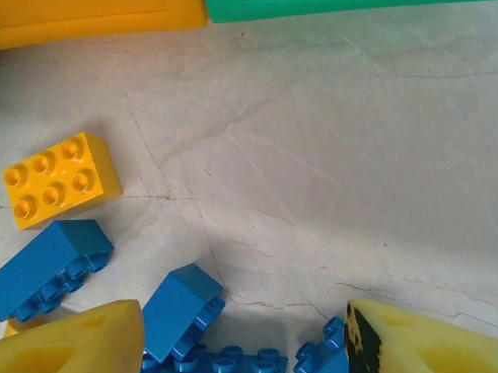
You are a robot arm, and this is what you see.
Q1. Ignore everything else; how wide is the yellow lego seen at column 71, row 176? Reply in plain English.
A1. It's about 33 mm across.

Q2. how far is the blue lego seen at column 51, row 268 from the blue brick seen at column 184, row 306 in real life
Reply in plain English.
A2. Straight line: 61 mm.

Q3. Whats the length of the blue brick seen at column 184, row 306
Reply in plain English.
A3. 40 mm or so.

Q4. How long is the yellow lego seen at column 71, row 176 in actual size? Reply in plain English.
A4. Looks like 51 mm.

